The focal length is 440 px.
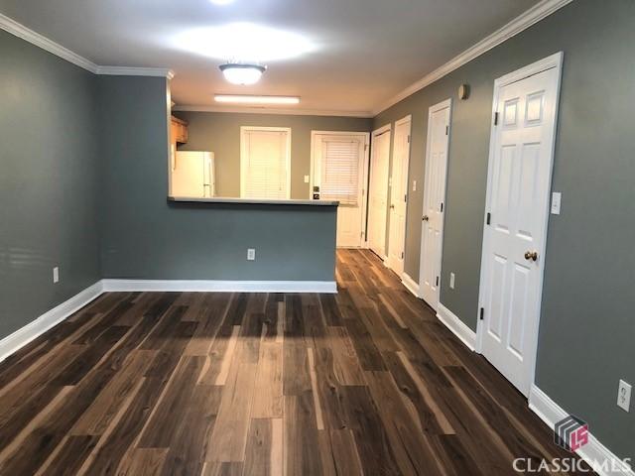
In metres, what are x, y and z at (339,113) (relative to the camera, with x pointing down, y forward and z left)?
(-2.15, 7.66, -0.38)

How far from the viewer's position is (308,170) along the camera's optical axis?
7.80 m

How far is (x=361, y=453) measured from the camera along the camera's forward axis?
7.27ft

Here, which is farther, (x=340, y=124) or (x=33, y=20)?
(x=340, y=124)

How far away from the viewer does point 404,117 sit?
5.75 metres

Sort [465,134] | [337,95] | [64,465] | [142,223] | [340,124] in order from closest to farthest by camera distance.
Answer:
[64,465], [465,134], [142,223], [337,95], [340,124]

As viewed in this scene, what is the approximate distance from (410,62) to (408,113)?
1501 millimetres

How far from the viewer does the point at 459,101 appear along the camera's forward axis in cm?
395

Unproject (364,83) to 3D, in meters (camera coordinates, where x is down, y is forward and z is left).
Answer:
(-1.78, 5.13, -0.54)

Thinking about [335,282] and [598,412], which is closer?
[598,412]

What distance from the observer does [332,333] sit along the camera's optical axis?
386 cm

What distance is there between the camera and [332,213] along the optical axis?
16.8ft

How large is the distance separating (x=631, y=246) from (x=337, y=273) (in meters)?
4.39

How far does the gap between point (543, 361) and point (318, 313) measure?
87.0 inches

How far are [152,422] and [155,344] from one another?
3.78 ft

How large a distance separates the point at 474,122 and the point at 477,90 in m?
0.25

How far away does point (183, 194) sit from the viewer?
22.5 feet

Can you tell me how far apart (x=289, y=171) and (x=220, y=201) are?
2.94 meters

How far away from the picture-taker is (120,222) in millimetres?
4918

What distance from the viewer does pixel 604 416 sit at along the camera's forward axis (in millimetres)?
2094

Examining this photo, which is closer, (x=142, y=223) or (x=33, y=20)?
(x=33, y=20)

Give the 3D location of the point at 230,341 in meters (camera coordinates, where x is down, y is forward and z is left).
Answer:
(0.85, 3.63, 0.71)

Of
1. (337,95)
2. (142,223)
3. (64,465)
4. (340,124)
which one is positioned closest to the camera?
(64,465)
